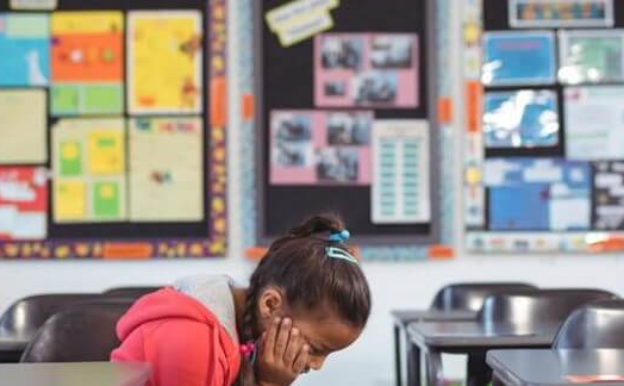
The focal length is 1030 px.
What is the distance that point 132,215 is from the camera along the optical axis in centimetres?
416

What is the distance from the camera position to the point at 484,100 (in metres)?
4.18

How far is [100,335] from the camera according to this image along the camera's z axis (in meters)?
1.79

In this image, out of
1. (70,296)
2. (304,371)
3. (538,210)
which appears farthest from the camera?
(538,210)

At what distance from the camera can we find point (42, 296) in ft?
8.32

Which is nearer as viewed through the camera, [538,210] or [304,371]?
[304,371]

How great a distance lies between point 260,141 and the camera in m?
4.19

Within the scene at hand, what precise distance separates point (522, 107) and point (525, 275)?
0.68 m

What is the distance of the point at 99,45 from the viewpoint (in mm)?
4217

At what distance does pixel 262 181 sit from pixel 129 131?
57 centimetres

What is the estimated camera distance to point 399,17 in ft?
13.8

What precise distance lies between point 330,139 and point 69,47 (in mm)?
1107

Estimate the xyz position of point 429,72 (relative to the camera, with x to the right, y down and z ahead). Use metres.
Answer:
(0.47, -0.49, 4.17)

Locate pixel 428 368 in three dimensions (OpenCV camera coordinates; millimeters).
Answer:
(254, 384, 2220)

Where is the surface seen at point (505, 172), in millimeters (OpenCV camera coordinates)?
(784, -84, 4151)

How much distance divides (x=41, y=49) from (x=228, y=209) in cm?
98

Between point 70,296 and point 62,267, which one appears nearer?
point 70,296

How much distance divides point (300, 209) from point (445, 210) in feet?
1.93

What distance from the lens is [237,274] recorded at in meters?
4.13

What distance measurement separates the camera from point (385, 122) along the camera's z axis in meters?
4.18

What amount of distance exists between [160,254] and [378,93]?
3.58 feet

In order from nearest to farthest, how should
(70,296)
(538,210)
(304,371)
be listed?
(304,371) < (70,296) < (538,210)
